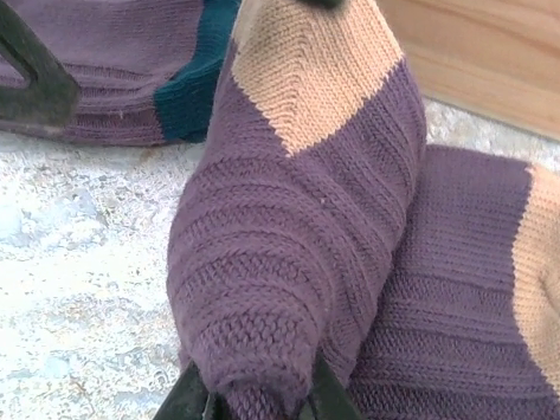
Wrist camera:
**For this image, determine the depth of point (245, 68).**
~9.7 cm

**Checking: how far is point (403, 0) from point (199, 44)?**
~7.6 cm

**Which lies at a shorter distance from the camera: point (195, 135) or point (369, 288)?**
point (369, 288)

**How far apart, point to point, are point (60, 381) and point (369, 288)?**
~8.8 cm

